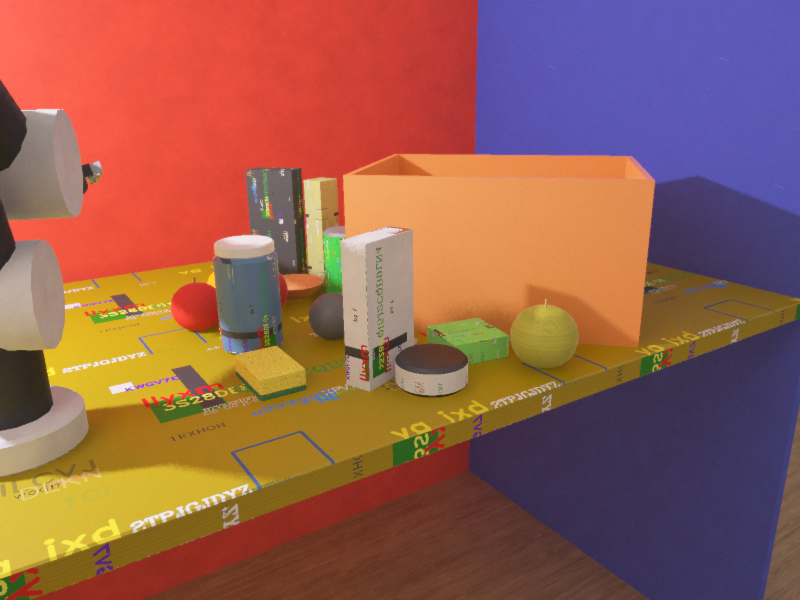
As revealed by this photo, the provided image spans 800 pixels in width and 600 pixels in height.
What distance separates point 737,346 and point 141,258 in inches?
43.87

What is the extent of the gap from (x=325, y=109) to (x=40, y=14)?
54.6 cm

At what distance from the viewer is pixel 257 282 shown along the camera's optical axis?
0.844 m

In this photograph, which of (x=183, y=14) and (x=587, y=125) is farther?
(x=587, y=125)

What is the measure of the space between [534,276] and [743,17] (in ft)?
1.933

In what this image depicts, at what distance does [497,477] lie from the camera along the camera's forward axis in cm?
184.4

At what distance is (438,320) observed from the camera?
0.938 meters

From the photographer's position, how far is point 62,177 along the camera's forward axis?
0.622m

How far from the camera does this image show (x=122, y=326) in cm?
99.3

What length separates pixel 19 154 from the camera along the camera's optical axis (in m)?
0.595

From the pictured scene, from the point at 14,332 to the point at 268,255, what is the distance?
1.075 ft

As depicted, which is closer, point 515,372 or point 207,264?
point 515,372

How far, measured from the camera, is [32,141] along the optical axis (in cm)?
59.7

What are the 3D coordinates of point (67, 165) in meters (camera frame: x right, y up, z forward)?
(-0.320, 0.129, 0.643)

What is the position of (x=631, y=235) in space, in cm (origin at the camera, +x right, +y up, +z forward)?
(29.2, 8.1, 84.4)

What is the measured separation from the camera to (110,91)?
1194 millimetres

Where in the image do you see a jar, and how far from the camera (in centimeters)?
(247, 293), 84.3 centimeters

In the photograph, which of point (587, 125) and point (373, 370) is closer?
point (373, 370)
